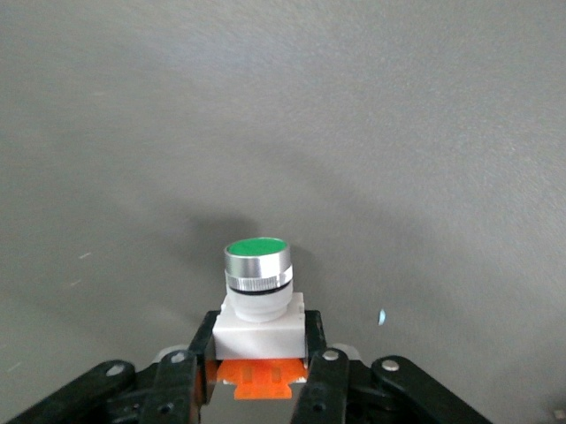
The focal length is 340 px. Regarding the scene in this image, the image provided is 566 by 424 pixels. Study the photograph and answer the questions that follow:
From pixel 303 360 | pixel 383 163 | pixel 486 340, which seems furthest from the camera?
pixel 486 340

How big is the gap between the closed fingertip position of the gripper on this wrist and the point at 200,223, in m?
0.068

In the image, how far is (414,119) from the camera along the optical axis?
0.155 metres

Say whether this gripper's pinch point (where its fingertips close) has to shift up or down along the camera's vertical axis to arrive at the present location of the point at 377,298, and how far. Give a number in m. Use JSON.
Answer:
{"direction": "up", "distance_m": 0.019}

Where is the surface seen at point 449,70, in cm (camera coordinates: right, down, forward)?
(7.2, -6.4, 14.9)

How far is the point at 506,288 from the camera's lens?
173mm

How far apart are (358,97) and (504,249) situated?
0.104 m

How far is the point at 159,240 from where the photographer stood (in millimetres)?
176

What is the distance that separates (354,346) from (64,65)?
0.657ft

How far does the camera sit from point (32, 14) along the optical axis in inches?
5.97

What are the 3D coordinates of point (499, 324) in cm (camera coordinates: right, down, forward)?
(11.2, 5.7, 17.9)

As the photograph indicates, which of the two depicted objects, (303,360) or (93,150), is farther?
(93,150)

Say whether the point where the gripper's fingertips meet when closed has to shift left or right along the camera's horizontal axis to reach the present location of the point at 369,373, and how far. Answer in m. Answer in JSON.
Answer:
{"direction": "right", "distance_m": 0.038}

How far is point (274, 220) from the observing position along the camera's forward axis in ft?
0.559

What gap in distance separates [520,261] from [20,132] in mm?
254

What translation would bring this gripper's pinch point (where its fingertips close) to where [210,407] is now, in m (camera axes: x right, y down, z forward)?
(-0.034, 0.052, 0.037)

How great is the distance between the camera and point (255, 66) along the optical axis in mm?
152

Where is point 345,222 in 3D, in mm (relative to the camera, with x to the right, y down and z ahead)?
(29, 3, 169)

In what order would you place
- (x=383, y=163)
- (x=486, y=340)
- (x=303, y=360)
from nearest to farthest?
(x=303, y=360), (x=383, y=163), (x=486, y=340)

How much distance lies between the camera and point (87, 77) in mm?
157

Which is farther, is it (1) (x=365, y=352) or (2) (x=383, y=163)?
(1) (x=365, y=352)

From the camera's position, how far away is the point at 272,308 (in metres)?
0.137

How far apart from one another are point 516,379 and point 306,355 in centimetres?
13.5

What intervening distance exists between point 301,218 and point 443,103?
0.273 feet

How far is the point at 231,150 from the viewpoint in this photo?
0.163 metres

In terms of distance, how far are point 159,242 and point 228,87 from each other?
0.085 m

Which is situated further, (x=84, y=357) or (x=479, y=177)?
(x=84, y=357)
